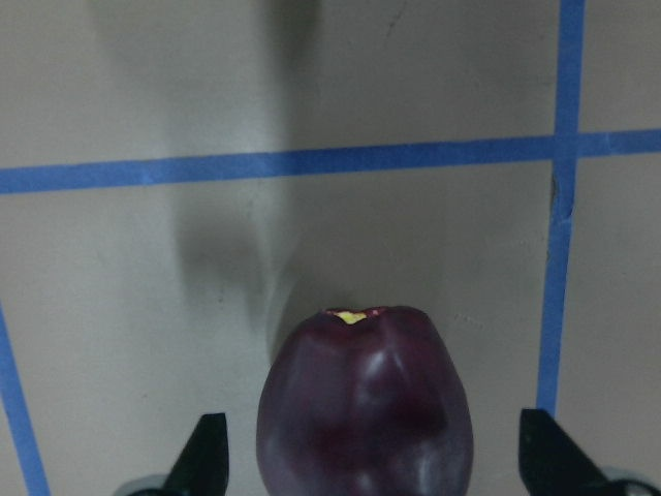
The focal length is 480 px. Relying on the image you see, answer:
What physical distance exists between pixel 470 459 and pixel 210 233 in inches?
5.26

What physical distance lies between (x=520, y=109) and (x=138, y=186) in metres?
0.144

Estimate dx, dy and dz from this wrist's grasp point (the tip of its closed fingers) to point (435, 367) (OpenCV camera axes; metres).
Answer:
(0.025, -0.015, 0.013)

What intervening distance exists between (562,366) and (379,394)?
10.4 centimetres

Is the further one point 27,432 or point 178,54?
point 27,432

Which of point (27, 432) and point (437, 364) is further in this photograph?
point (27, 432)

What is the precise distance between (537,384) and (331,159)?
0.457 feet

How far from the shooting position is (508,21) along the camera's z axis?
170 mm

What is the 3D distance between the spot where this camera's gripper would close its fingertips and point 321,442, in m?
0.018

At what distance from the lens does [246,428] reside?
8.22 inches

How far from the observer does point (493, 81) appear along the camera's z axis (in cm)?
17.6

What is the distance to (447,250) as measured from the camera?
194mm

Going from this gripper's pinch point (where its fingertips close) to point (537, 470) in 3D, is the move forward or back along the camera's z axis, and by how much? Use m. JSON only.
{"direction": "back", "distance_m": 0.028}

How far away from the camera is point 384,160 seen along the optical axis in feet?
0.592

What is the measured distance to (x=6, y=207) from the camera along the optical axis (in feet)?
0.562

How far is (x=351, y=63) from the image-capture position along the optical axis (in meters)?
0.169

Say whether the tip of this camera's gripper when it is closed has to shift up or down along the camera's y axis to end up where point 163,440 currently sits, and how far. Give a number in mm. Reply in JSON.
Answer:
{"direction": "down", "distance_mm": 25}

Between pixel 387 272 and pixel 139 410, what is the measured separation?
11.9 centimetres

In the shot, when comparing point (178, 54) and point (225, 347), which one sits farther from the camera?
point (225, 347)

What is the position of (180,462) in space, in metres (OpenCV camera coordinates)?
(-0.037, 0.052, 0.117)

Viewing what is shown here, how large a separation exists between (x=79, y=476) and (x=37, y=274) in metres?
0.094

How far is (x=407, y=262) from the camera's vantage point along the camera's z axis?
0.194 m

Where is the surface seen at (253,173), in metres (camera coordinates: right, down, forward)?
(-0.029, -0.028, 0.177)

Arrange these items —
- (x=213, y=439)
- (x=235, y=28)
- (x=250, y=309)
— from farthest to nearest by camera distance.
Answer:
(x=250, y=309) > (x=235, y=28) > (x=213, y=439)

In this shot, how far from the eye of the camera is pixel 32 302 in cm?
18.3

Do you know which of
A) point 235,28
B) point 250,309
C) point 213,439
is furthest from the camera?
point 250,309

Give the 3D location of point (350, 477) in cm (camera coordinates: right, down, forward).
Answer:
(0.6, 7.6, 15.9)
